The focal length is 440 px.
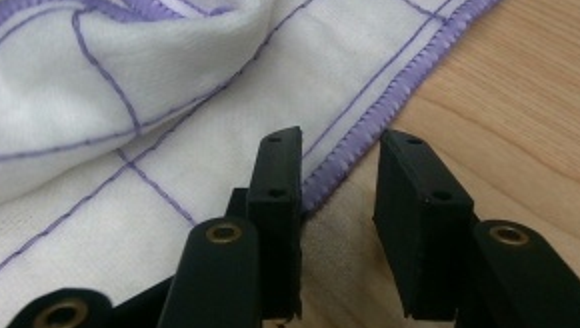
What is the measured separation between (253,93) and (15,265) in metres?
0.075

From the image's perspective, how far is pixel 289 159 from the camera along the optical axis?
0.275 ft

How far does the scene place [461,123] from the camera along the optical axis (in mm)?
125

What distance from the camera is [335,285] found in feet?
0.344

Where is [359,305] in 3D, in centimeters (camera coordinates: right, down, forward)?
(1.6, 3.3, 10.3)

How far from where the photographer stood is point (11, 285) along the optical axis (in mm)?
105

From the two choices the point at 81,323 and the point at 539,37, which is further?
the point at 539,37

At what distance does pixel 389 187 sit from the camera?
0.286 feet

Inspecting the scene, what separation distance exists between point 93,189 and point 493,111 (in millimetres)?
115

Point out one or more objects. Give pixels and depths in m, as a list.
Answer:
- cloth [123, 79]: 0.109 m

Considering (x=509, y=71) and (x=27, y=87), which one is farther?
(x=509, y=71)

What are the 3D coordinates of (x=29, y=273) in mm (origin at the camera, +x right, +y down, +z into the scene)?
(-63, 26, 106)

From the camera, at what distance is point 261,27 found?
0.330ft

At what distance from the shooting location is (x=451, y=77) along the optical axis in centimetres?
13.2

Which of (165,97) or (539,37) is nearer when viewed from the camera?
(165,97)

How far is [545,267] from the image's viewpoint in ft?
0.198
